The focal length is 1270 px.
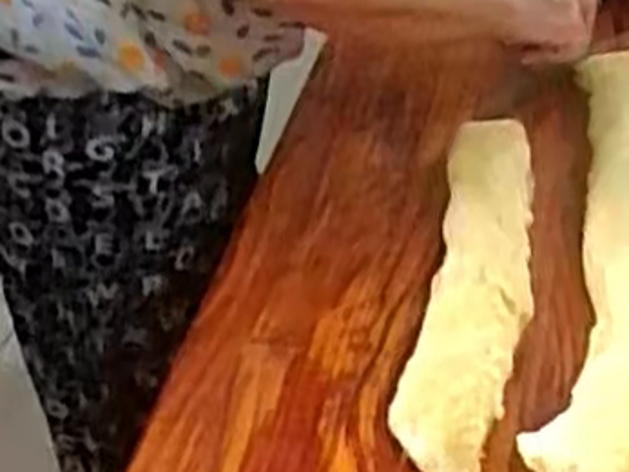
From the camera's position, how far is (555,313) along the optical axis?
943 millimetres

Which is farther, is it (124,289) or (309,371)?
(124,289)

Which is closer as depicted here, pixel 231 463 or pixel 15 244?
pixel 231 463

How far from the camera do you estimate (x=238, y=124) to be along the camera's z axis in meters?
1.147

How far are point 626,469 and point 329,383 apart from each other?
0.718ft

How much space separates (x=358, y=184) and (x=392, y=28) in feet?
0.463

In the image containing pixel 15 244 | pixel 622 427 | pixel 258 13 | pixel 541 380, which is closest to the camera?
pixel 622 427

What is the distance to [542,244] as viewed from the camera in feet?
3.340

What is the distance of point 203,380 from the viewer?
91.0 cm

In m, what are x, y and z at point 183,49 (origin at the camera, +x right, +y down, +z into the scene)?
(-0.098, -0.141, 0.985)

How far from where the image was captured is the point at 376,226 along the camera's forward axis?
105.3 cm

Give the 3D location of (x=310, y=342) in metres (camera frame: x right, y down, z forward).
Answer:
(-0.002, 0.075, 0.909)

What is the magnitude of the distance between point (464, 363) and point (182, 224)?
371 mm

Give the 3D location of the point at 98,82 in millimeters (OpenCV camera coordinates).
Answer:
(-164, -117, 995)

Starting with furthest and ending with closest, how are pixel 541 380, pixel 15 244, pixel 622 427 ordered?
pixel 15 244 > pixel 541 380 > pixel 622 427

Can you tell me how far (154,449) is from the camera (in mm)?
822

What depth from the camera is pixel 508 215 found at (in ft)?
3.122

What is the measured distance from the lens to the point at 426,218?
1.027 metres

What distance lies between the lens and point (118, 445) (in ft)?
4.039

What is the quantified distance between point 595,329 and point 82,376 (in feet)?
1.664

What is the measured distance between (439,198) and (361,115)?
21.0cm

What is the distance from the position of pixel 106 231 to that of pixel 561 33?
0.431m

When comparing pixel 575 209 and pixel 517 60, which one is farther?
pixel 517 60
